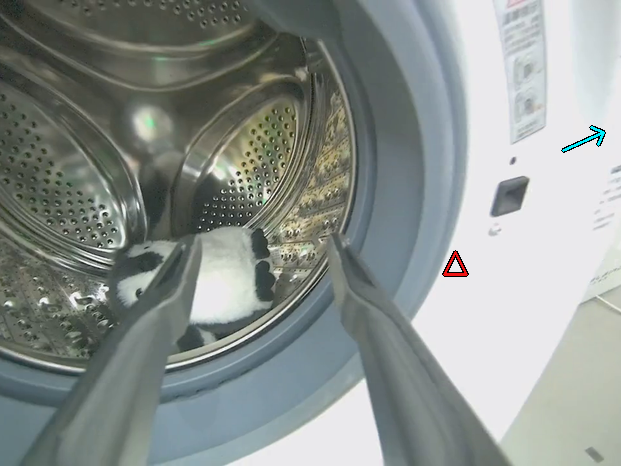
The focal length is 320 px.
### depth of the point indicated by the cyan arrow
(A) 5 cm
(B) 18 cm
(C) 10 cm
(B) 18 cm

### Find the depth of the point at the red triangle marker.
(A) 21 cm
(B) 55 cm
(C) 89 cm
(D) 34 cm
(A) 21 cm

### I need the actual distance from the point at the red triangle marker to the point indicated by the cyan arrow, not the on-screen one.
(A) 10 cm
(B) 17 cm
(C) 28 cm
(A) 10 cm

